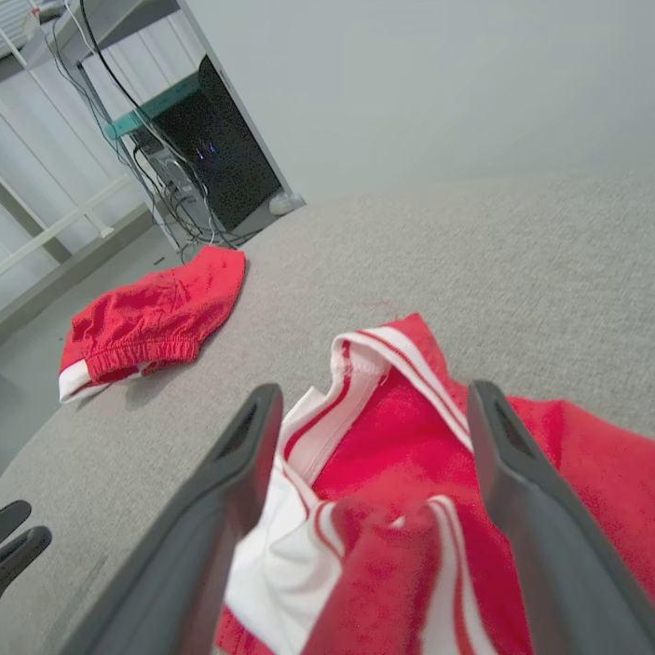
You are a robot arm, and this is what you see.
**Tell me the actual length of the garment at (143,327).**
It's 181 millimetres long.

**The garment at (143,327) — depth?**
Close to 336 millimetres.

